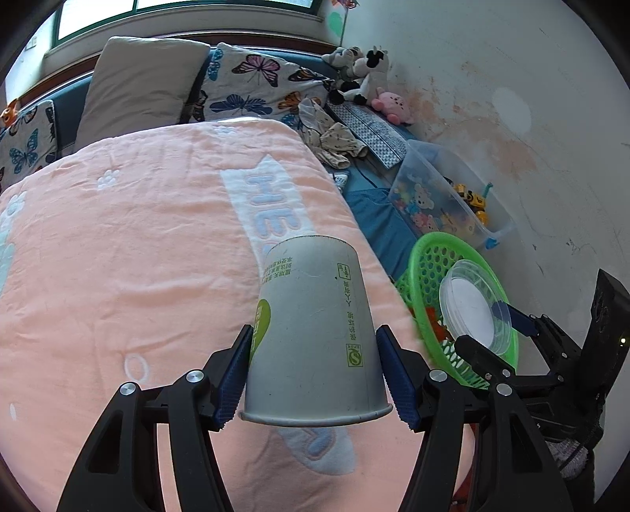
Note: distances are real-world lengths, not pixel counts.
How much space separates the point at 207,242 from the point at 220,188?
0.292 feet

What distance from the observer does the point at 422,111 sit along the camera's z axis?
86.5 cm

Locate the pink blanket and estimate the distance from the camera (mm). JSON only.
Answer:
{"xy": [118, 256], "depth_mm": 194}

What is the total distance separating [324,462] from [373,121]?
1135 mm

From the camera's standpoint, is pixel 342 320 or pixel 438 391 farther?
pixel 342 320

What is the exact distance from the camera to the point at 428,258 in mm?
380

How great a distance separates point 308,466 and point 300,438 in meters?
0.028

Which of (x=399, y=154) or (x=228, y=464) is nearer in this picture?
(x=228, y=464)

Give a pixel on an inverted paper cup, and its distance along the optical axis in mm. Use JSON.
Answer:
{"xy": [311, 335], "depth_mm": 91}

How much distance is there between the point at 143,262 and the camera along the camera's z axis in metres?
0.201

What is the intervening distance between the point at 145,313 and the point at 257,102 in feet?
3.198

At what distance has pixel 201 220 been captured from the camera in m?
0.248

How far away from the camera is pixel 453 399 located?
0.060 meters

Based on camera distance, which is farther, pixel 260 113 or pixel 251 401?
pixel 260 113

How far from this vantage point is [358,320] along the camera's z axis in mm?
101

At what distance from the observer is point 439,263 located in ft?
1.292

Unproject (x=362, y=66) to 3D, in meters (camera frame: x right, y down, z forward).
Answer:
(0.231, -0.966, 0.849)

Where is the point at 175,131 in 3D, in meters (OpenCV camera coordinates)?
(-0.240, -0.236, 0.321)

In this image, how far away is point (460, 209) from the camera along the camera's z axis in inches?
24.27
